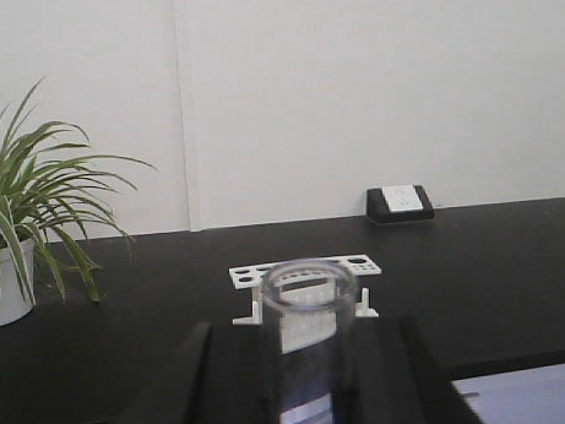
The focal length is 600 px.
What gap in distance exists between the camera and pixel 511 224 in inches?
55.46

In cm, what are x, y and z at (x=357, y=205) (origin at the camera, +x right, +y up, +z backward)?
(18.9, 1.6, -151.5)

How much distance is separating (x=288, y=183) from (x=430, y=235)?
0.360 m

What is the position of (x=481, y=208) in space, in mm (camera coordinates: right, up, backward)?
(512, 7, -1546)

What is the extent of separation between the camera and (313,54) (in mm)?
1392

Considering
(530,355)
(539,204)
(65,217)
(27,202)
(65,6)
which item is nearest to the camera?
(530,355)

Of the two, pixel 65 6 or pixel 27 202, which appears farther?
pixel 65 6

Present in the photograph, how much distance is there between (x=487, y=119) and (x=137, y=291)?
0.974 metres

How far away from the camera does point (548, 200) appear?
5.280 ft

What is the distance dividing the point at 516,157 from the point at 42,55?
116.5cm

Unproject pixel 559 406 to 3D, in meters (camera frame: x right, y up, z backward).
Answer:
(0.606, -0.426, -1.314)

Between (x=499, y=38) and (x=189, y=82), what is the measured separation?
76.5 cm

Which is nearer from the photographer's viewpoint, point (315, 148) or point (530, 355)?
point (530, 355)

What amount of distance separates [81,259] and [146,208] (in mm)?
332

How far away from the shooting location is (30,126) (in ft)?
4.258

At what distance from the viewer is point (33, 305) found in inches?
40.40

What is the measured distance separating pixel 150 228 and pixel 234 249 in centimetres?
24.2

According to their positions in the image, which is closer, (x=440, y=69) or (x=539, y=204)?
(x=440, y=69)

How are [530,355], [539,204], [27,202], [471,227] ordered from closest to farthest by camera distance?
1. [530,355]
2. [27,202]
3. [471,227]
4. [539,204]

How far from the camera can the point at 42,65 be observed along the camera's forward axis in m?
1.274

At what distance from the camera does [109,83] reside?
1311mm

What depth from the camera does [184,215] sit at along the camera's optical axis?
1423 mm

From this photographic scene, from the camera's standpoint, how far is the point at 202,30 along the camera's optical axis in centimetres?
132.6
